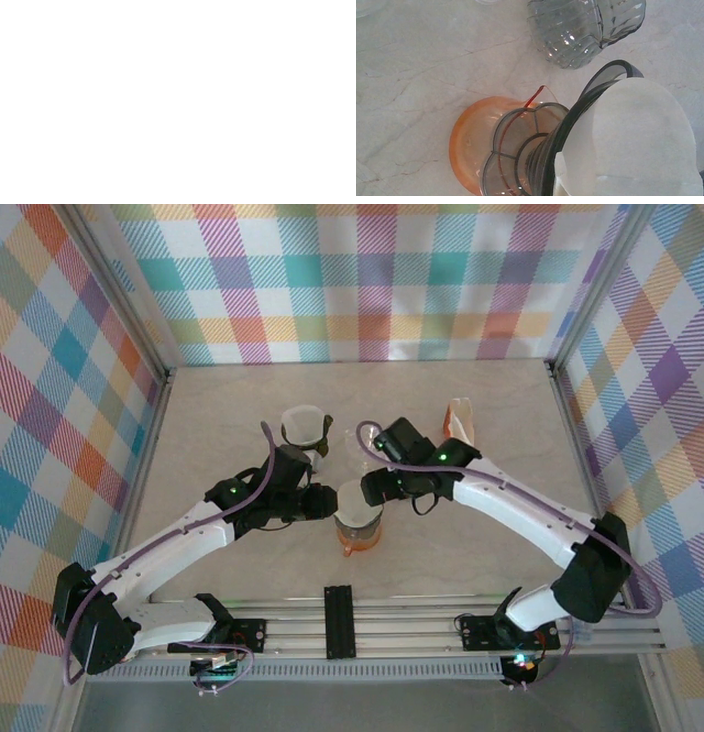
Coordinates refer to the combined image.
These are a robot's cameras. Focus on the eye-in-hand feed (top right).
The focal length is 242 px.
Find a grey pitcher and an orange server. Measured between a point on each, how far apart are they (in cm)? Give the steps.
Grey pitcher: at (571, 22), depth ≈ 23.8 cm
Orange server: at (470, 146), depth ≈ 24.3 cm
Offset in the image plane ≈ 15.8 cm
Depth offset = 24.3 − 23.8 = 0.5 cm
Straight-line distance = √(offset in the image plane² + depth offset²) = √(15.8² + 0.5²) = 15.8 cm
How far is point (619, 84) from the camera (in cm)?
10.7
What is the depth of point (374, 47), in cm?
20.7
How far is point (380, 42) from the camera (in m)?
0.209
